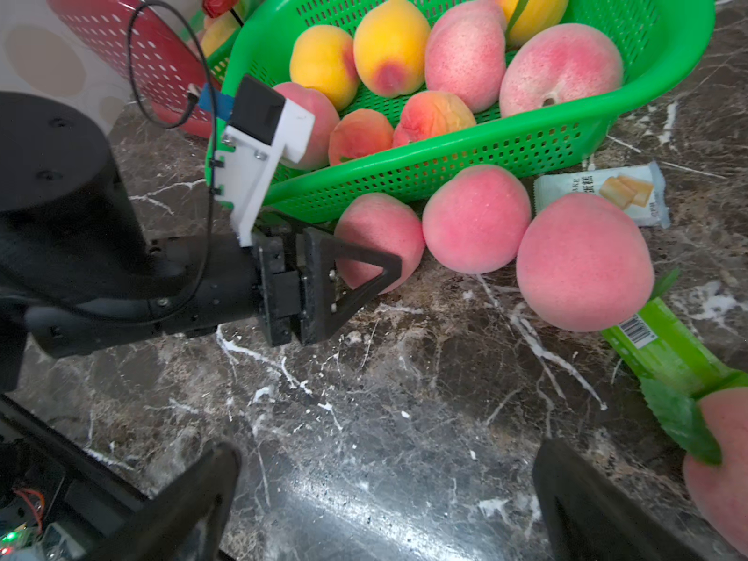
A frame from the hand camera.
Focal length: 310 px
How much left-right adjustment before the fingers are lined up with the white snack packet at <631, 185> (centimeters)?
right 18.0 centimeters
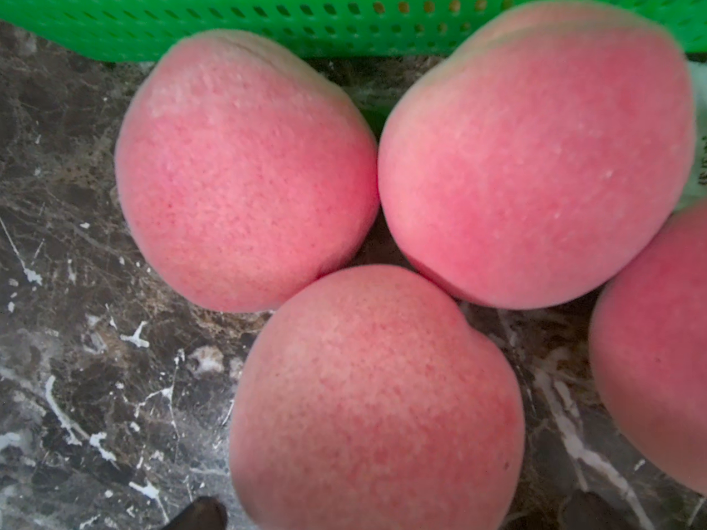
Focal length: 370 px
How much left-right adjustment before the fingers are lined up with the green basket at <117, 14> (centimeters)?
left 9.2 centimeters
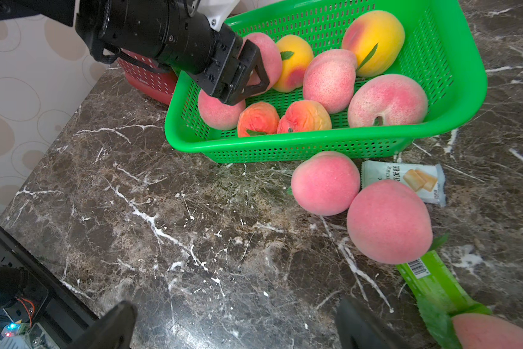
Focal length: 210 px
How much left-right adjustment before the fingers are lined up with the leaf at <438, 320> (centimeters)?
right 18.2 centimeters
